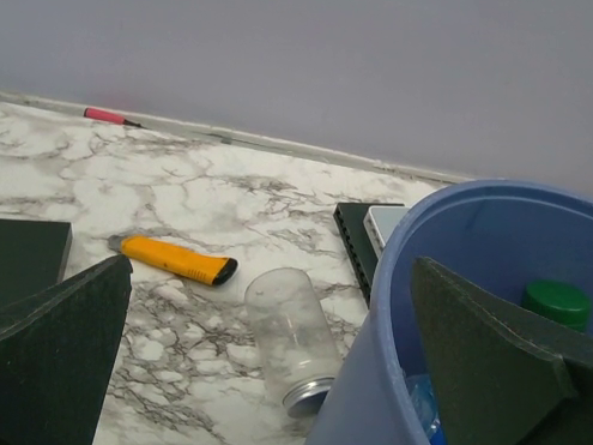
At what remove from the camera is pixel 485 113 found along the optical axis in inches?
28.17

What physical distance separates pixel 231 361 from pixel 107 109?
0.445m

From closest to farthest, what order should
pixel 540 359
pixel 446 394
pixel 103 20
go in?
pixel 540 359
pixel 446 394
pixel 103 20

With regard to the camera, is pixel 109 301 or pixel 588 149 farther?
pixel 588 149

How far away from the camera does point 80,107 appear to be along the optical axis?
2.225 feet

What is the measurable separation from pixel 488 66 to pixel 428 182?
7.63 inches

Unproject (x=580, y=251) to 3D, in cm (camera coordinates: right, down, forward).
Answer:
(18.2, 1.8, 30.1)

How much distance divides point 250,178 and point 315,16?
9.15 inches

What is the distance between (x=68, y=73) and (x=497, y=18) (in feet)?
1.971

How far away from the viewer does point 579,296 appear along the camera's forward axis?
307 mm

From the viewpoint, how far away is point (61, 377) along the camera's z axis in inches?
4.14

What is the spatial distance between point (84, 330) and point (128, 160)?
0.545 m

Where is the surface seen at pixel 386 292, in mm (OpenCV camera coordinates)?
(39, 30, 204)

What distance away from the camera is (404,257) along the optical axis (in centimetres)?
24.8

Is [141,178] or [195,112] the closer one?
[141,178]

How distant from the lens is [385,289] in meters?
0.204

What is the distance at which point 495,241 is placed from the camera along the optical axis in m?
0.295

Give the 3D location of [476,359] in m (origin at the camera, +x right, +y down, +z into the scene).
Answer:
(0.038, 0.029, 0.099)

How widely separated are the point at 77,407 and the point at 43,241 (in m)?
0.415

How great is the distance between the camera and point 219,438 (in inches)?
16.05

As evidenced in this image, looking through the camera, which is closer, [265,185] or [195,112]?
[265,185]

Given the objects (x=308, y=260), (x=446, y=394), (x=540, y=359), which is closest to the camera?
(x=540, y=359)

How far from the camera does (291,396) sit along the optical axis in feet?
1.402
